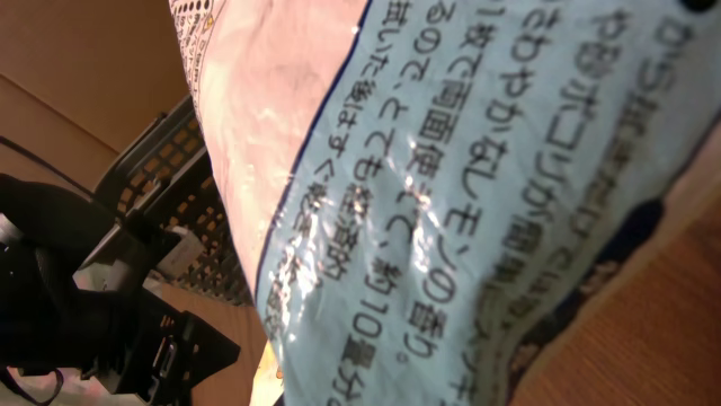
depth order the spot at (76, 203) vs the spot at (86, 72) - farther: the spot at (86, 72)
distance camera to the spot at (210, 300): 71.7 cm
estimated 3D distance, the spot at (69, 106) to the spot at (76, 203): 56.7 cm
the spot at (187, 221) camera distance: 45.2 cm
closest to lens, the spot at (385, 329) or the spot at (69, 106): the spot at (385, 329)
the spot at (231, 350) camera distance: 32.4 cm
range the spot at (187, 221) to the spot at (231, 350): 19.4 cm
